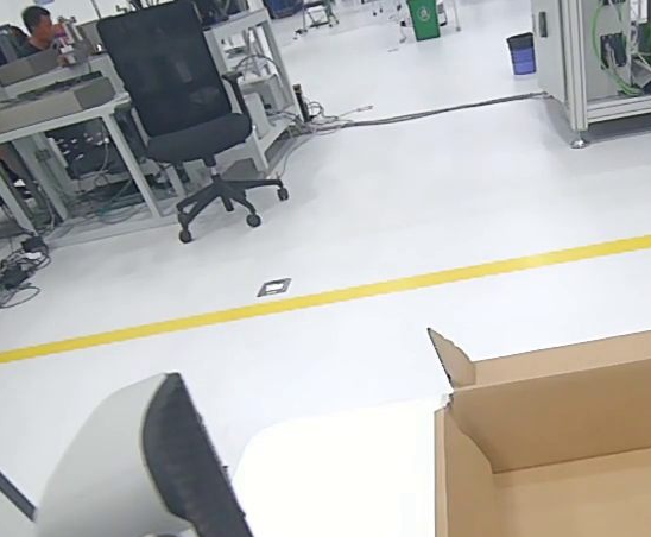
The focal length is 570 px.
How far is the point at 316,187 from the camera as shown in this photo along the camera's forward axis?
3550 millimetres

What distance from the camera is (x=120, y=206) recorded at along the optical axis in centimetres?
419.5

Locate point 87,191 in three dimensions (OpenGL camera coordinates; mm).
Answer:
(-1583, 483, -4526)

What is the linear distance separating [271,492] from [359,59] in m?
6.013

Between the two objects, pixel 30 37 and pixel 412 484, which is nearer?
pixel 412 484

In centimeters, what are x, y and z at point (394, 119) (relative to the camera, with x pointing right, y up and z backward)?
(50.6, 105.4, -438.6)

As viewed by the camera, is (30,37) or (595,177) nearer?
(595,177)

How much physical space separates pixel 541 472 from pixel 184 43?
3.368 meters

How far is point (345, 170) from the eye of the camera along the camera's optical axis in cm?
368.5

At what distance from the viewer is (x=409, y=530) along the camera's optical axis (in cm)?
36.9

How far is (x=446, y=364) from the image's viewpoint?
399mm

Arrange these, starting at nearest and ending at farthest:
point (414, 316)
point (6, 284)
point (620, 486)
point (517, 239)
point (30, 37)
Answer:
point (620, 486), point (414, 316), point (517, 239), point (6, 284), point (30, 37)

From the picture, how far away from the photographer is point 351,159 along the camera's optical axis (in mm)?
3855

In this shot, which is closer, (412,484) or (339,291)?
(412,484)

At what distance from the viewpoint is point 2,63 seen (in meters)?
4.515

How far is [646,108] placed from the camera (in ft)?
9.283

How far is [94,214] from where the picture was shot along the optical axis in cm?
419.6

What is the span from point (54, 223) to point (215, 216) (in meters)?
1.347

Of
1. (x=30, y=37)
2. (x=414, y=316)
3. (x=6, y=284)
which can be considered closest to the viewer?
(x=414, y=316)

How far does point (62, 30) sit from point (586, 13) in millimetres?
3318

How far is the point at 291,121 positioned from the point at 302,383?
3.040 meters

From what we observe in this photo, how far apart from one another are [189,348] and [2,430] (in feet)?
2.200

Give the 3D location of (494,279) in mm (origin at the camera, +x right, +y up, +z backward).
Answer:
(609, -26, -2068)
